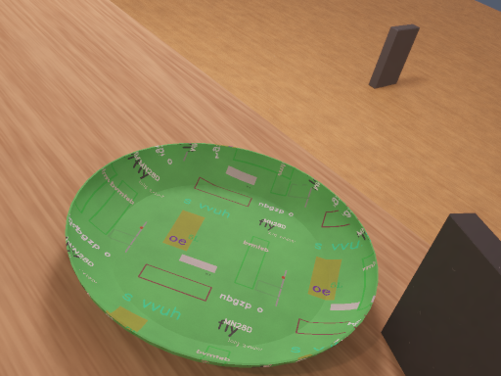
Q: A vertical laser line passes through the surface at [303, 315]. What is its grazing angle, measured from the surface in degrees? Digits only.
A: 90
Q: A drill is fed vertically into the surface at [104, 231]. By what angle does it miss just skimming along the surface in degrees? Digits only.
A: 63
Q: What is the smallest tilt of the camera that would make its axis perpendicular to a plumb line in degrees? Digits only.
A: 36
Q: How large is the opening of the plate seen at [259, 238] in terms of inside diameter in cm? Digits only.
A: 25.4
